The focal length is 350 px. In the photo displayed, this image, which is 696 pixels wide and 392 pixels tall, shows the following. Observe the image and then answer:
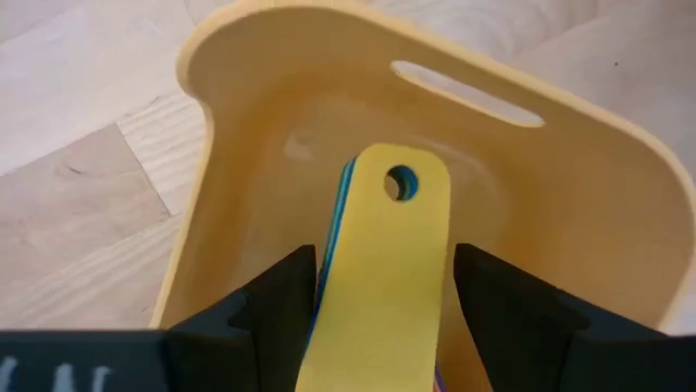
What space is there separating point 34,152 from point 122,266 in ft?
0.207

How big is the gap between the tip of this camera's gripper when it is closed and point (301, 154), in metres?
0.072

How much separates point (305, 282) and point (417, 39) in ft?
0.216

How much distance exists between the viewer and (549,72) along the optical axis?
0.165 m

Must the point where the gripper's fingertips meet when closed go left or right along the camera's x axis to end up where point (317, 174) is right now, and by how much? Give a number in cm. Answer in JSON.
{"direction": "left", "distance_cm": 2.6}

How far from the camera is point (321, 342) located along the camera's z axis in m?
0.093

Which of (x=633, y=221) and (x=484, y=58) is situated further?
(x=633, y=221)

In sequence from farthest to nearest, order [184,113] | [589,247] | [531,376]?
[184,113] → [589,247] → [531,376]

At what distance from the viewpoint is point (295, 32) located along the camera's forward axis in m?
0.097

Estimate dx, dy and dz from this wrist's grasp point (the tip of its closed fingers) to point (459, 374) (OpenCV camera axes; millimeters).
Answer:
(40, 64, 55)

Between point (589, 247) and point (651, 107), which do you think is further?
point (651, 107)

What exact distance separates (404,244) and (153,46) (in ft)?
0.451

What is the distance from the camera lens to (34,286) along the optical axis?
0.168 metres

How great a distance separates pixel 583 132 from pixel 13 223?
0.766ft

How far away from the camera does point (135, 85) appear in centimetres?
15.4

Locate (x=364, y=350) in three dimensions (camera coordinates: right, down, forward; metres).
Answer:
(0.004, 0.041, 0.095)

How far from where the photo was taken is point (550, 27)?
0.528 ft

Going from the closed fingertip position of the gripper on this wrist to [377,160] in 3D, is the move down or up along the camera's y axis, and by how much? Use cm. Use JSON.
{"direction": "up", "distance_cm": 3.0}

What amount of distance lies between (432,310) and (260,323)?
0.181 feet

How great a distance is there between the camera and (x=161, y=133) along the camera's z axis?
0.159 m

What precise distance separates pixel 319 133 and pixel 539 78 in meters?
0.107

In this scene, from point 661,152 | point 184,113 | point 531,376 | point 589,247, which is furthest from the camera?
point 184,113

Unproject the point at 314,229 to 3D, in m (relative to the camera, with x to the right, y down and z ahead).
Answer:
(-0.017, 0.015, 0.167)

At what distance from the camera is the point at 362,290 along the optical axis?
0.097 metres

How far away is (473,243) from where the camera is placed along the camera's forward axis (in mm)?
170

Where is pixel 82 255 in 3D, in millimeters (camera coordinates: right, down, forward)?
(-129, 28, 167)
